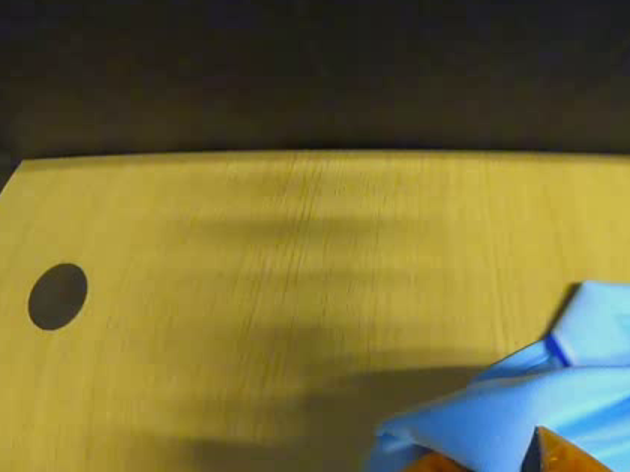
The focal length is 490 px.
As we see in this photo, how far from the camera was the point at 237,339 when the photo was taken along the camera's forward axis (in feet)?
0.892

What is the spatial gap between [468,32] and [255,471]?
0.258m

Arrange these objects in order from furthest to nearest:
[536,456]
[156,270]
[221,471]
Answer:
[156,270], [221,471], [536,456]

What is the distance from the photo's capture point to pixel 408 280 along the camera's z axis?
0.275 metres

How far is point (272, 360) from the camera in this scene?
0.259 meters

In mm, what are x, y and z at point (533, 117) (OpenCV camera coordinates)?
(124, -80, 255)

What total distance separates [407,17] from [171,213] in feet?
0.752

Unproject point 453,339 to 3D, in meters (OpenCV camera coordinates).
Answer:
(0.071, 0.063, 0.246)

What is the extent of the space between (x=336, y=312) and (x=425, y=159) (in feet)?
0.469

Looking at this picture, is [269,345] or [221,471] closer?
[221,471]

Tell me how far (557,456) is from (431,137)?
0.235 metres

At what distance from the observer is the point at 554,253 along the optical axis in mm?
266

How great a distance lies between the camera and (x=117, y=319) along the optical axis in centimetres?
29.6

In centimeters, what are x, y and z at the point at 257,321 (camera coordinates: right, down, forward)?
(-3.6, 5.4, 27.7)

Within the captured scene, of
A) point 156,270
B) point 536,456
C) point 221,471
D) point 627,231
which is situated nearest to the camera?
point 536,456

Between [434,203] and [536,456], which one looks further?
[434,203]

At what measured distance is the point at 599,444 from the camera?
0.459ft

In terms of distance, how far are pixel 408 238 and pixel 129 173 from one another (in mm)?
244

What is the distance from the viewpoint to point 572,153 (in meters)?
0.314

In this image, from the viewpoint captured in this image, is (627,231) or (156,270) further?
(156,270)

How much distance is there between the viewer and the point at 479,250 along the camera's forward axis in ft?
0.916

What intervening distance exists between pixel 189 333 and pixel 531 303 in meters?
0.201

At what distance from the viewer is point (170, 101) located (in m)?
0.276
